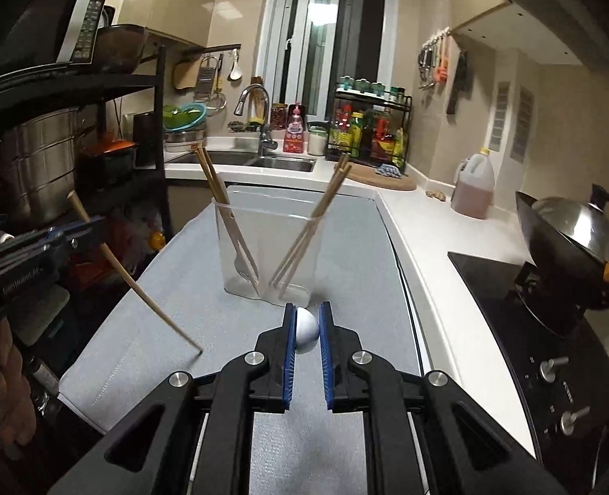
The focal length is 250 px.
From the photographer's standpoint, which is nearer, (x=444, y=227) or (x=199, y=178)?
(x=444, y=227)

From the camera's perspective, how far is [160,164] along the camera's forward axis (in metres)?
0.790

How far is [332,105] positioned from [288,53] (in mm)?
434

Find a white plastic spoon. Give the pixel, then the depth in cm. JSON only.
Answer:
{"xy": [307, 330], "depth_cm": 12.1}

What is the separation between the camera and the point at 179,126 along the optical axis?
41.52 inches

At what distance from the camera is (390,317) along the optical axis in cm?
36.2

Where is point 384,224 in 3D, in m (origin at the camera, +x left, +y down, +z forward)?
(-0.221, -0.063, 0.653)

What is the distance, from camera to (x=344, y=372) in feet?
0.244

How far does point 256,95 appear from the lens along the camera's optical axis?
1174 mm

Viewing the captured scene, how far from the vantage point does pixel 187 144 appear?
3.773 feet

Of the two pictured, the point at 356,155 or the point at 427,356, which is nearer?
the point at 427,356

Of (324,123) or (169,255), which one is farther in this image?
(324,123)

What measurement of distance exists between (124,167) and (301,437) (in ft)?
2.984

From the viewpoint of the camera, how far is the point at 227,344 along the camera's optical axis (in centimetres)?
29.6

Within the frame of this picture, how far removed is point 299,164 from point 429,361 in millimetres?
1071

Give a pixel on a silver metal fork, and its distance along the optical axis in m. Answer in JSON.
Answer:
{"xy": [243, 265], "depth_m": 0.355}

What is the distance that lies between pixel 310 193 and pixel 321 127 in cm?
64.0

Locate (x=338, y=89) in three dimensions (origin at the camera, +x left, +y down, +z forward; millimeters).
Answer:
(-161, -765, 1011)

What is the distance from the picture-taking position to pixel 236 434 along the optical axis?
0.047m
